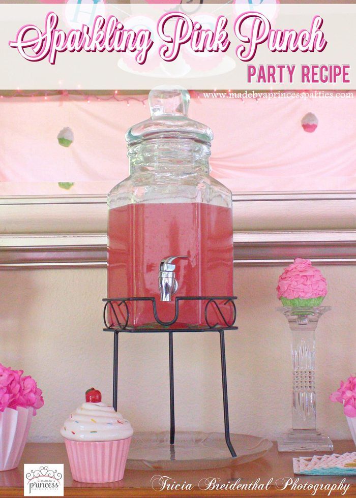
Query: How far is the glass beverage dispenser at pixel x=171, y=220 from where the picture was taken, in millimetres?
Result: 1308 mm
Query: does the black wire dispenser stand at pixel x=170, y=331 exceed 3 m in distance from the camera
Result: no
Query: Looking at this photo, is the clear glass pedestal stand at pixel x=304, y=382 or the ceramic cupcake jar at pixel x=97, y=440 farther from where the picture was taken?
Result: the clear glass pedestal stand
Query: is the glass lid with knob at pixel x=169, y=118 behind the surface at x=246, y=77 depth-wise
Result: no
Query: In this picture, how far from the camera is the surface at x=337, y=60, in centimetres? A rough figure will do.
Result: 175 cm
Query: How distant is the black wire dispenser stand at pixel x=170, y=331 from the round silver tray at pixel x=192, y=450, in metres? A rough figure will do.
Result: 0.21 m
